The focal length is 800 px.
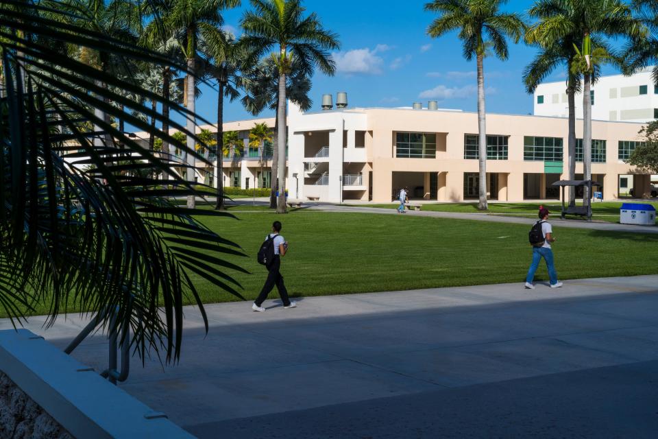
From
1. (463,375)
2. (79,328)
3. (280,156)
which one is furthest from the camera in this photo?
(280,156)

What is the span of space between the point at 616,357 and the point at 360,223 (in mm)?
30829

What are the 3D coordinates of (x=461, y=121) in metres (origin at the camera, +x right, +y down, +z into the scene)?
(12.60, -9.28, 76.38)

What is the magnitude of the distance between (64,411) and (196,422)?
2.48 metres

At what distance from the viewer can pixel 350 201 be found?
73.2m

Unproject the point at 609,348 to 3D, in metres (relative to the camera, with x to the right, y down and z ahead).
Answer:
(3.53, 1.62, 10.12)

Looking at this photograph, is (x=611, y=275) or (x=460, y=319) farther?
(x=611, y=275)

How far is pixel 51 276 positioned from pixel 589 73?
4420cm

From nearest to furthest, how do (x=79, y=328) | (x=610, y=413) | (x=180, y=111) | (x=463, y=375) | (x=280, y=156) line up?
(x=180, y=111) → (x=610, y=413) → (x=463, y=375) → (x=79, y=328) → (x=280, y=156)

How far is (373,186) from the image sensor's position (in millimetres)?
72875

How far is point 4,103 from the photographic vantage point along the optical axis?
9.87 feet

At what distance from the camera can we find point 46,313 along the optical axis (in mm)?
12180

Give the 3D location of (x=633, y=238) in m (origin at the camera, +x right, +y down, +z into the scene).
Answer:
(11.48, 0.71, 30.30)

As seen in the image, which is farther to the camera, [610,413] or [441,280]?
[441,280]

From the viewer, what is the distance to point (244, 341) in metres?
10.5

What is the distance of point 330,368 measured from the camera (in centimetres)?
888

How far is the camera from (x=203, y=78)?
2596 millimetres

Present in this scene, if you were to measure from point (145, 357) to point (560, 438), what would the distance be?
15.7ft

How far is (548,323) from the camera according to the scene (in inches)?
475

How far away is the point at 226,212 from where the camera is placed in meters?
3.66

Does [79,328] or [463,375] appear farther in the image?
[79,328]

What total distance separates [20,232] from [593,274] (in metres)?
17.8

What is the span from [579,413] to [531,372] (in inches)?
66.0
